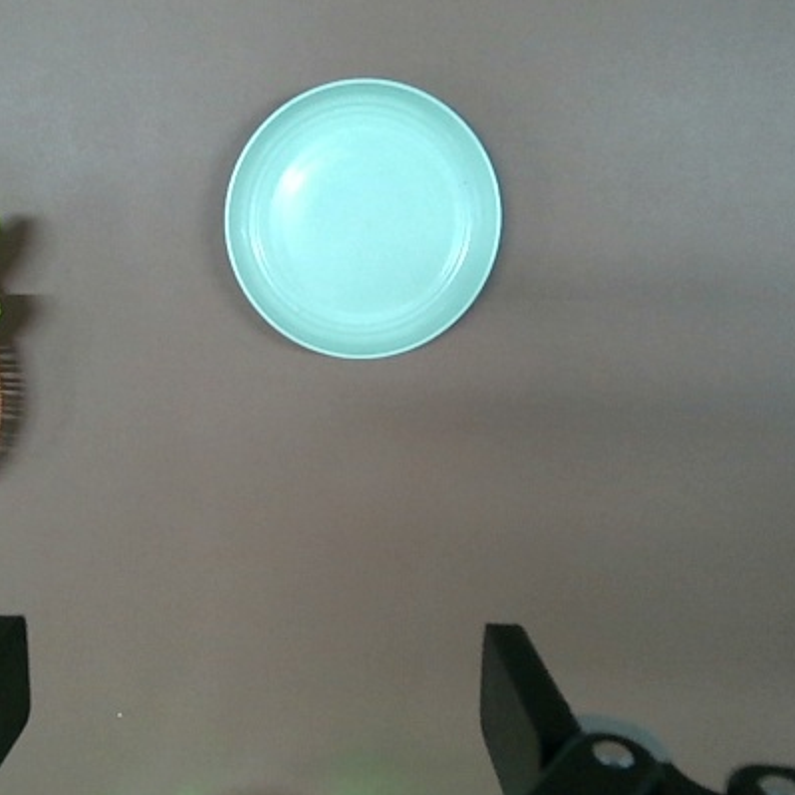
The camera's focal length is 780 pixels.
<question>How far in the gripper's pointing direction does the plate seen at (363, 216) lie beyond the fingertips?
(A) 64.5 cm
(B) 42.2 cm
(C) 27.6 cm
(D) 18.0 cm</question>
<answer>B</answer>
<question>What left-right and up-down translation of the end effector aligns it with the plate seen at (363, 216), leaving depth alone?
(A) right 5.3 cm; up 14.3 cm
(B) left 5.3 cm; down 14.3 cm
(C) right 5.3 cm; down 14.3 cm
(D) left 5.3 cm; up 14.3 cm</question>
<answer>A</answer>
